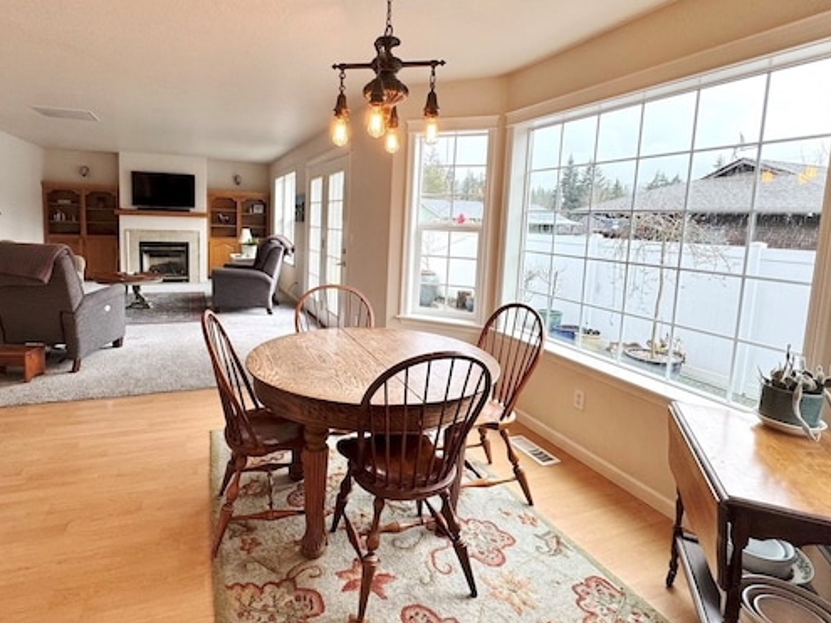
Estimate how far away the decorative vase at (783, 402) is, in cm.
142.8
